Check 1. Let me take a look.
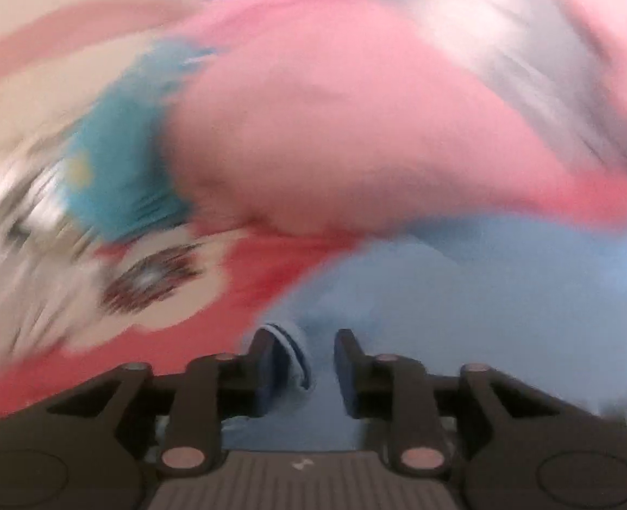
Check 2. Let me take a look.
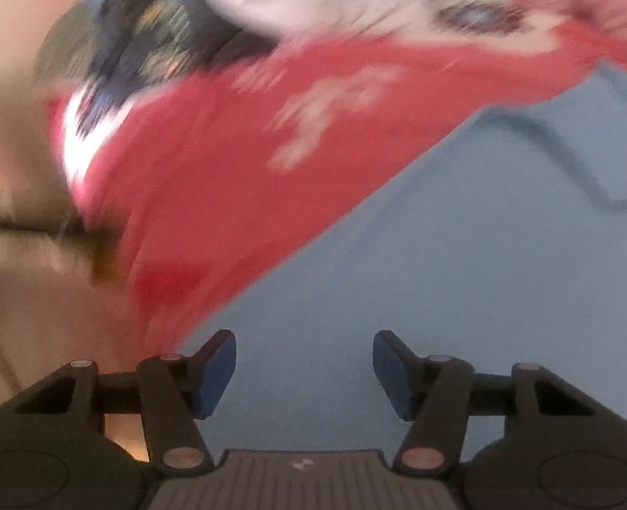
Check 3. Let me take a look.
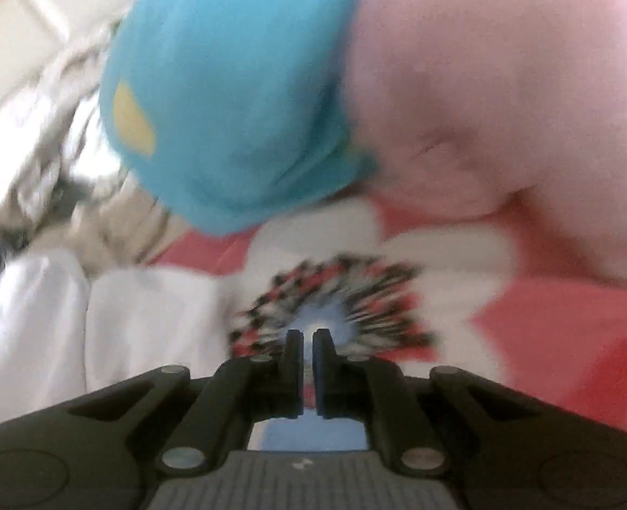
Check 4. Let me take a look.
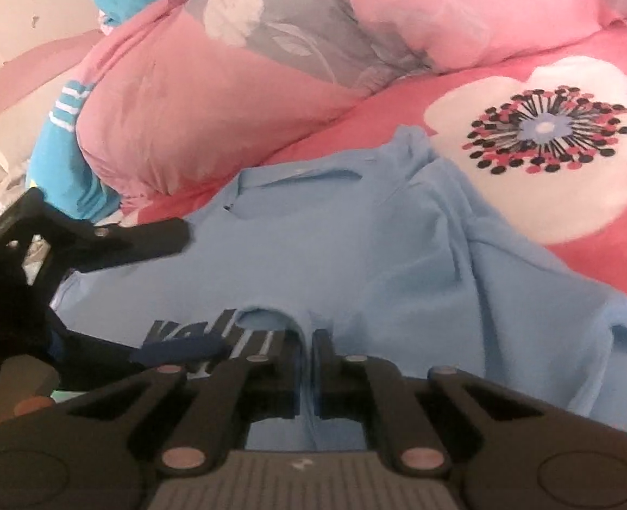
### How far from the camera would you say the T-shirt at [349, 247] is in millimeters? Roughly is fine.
Approximately 261 mm.

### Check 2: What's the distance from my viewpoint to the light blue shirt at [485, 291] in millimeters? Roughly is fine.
188 mm or so.

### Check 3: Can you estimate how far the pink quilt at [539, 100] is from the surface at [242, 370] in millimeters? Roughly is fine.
I get 128 mm.

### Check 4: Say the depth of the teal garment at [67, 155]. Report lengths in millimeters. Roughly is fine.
Estimated at 531 mm.

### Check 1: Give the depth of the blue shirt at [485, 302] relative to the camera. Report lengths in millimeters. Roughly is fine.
Estimated at 239 mm.

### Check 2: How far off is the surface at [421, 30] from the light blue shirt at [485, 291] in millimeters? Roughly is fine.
approx 364 mm

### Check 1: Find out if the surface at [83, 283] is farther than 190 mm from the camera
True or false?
true

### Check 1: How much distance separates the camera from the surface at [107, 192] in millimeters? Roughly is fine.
Close to 480 mm.

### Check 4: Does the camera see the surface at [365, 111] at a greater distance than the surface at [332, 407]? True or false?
true

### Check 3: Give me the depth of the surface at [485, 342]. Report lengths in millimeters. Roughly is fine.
195 mm, roughly.

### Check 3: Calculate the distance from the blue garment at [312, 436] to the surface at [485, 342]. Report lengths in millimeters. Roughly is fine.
Around 102 mm, point to point.

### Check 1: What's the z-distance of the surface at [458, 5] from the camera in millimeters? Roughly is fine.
279 mm from the camera.

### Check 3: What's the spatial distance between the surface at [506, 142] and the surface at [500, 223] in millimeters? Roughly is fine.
About 92 mm, straight-line.

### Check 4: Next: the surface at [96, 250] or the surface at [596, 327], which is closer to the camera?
The surface at [596, 327] is in front.

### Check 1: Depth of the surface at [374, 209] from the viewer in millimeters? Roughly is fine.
Roughly 352 mm.

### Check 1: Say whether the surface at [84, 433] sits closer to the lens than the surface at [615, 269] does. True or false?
true

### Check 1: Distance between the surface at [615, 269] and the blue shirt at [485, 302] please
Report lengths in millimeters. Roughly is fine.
It's about 98 mm.

